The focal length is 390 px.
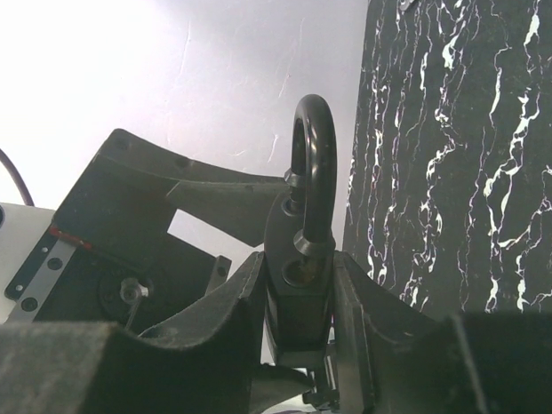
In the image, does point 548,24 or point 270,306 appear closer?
point 270,306

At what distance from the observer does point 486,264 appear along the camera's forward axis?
15.60 inches

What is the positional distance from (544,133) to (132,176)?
0.356 metres

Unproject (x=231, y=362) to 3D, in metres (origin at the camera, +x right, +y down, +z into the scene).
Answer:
(-0.008, 0.028, 0.069)

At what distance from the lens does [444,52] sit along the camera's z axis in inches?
19.31

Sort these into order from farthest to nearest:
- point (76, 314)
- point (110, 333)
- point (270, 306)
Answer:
point (76, 314), point (270, 306), point (110, 333)

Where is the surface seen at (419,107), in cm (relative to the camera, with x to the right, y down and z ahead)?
(20.5, -14.3, 53.7)

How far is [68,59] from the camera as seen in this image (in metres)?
0.663

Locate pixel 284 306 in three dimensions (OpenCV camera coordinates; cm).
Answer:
(0.3, 3.3, 12.8)

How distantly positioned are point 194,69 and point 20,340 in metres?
0.738

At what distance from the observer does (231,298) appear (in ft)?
0.315

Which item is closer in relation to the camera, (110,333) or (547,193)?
(110,333)

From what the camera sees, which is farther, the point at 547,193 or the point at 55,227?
the point at 547,193

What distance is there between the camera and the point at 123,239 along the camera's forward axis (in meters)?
0.197

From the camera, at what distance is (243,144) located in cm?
75.1

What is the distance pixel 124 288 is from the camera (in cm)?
19.5

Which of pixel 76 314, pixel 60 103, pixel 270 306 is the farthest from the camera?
pixel 60 103

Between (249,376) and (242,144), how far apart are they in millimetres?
683

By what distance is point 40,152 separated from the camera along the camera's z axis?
2.190 ft

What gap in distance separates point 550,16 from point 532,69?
0.158 ft

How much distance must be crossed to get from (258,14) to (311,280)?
721 millimetres

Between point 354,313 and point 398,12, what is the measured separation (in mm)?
650

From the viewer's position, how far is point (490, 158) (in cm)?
40.2
